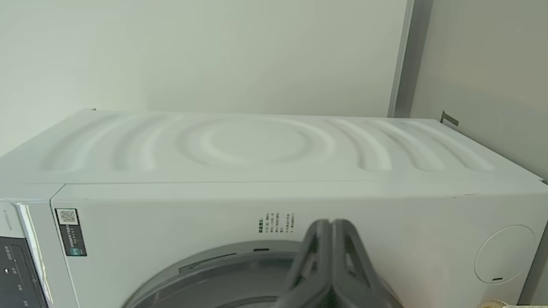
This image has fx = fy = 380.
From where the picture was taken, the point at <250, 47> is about 80 centimeters away.
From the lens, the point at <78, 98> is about 78 centimeters away.
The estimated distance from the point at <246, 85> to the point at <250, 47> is 8 centimeters.
